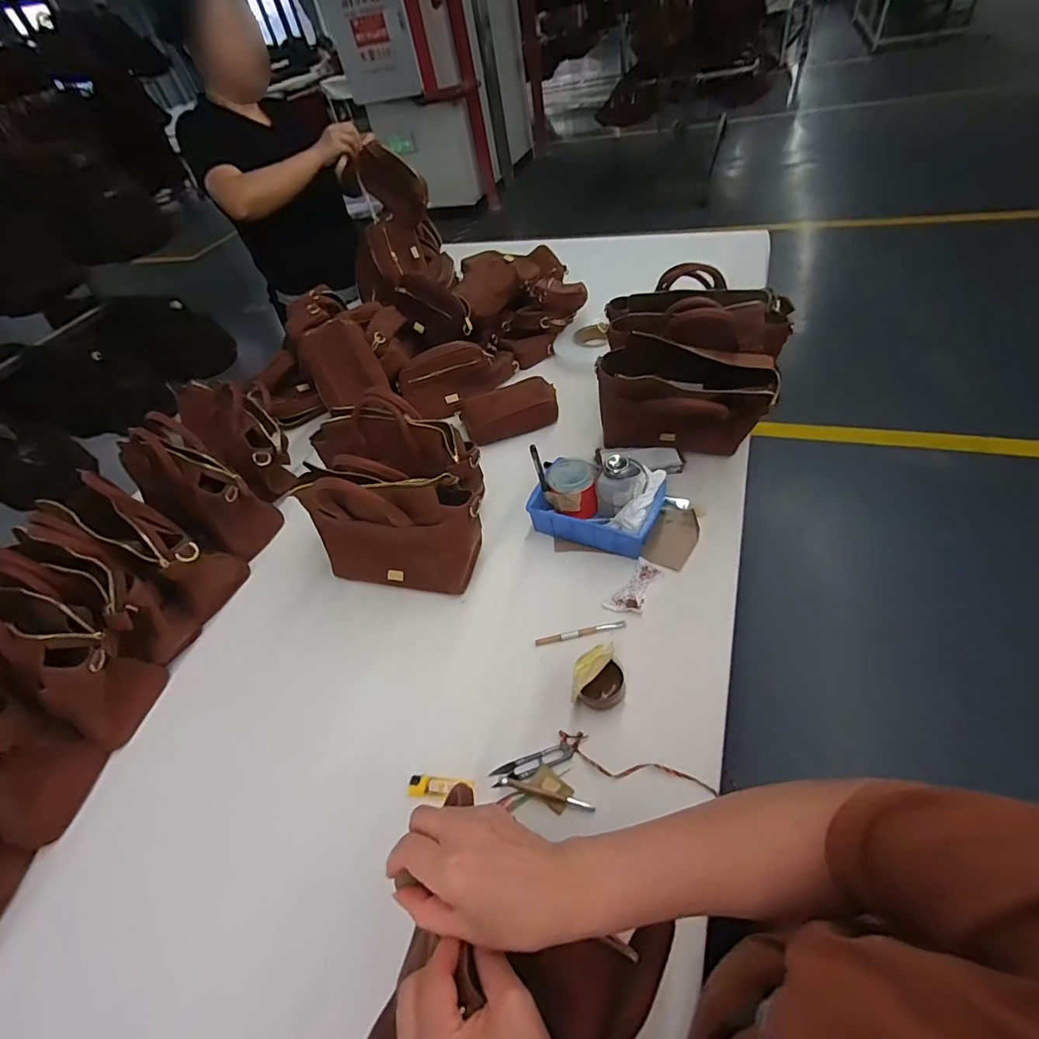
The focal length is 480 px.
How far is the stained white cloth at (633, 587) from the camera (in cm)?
71.1
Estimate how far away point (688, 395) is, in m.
0.754
